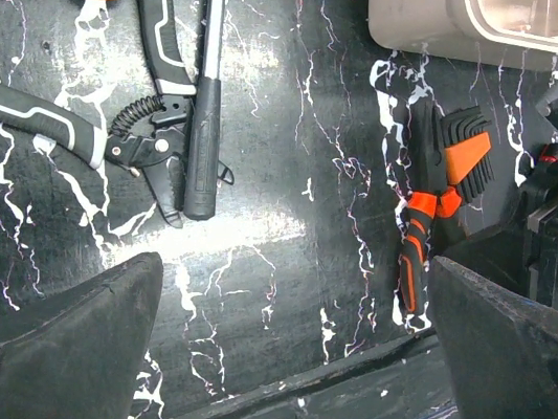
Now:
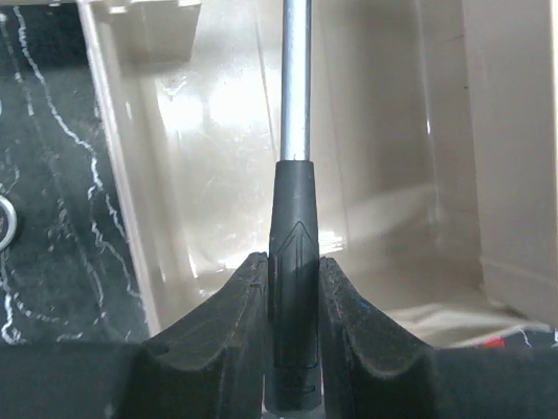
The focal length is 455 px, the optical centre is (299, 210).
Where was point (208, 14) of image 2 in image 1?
out of view
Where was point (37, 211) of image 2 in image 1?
out of view
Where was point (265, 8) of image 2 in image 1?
out of view
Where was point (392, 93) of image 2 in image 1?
out of view
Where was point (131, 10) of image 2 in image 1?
out of view
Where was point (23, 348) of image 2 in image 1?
on the gripper
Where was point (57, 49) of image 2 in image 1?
out of view
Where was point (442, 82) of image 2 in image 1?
out of view
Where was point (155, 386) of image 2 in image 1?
on the gripper
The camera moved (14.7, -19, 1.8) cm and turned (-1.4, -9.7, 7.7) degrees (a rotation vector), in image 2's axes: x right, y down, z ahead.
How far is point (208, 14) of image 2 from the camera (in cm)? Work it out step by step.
Match in image 1: out of view, so can't triangulate
Depth by eye: about 26.3 cm
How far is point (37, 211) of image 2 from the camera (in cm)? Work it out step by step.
Match in image 1: out of view, so can't triangulate
Depth by eye: about 25.0 cm
